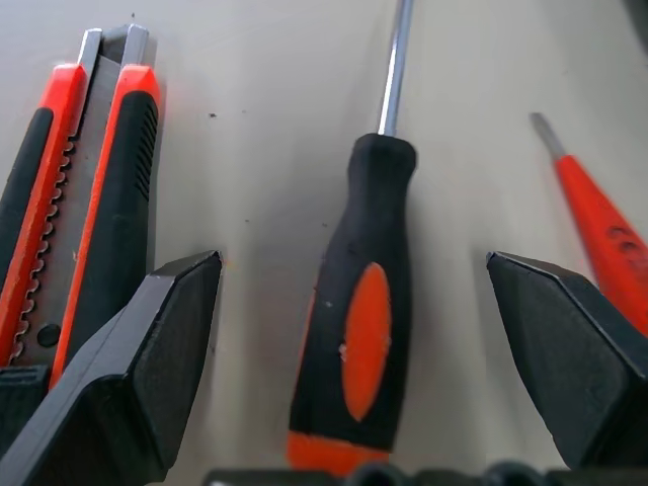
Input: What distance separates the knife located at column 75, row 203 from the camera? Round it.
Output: 10 centimetres
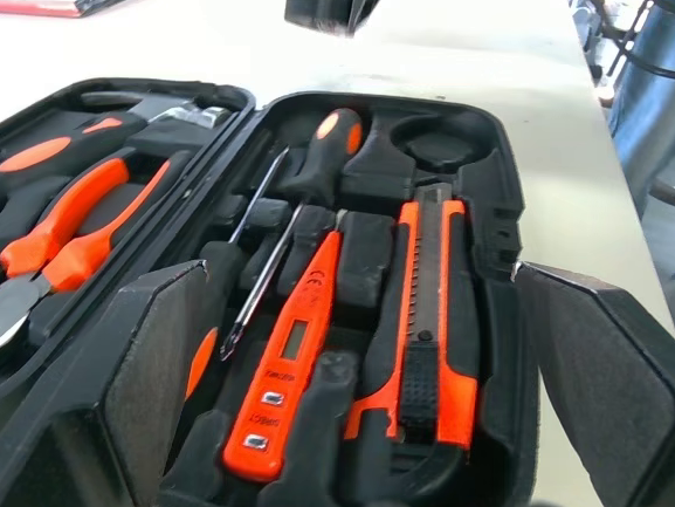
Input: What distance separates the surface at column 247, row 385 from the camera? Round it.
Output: 16 centimetres
